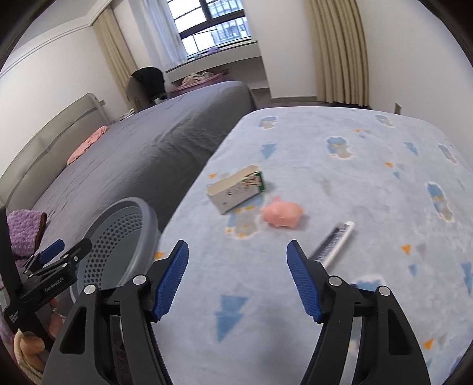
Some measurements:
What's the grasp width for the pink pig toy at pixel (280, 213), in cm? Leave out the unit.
4.3
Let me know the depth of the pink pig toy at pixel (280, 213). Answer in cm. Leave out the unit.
21.1
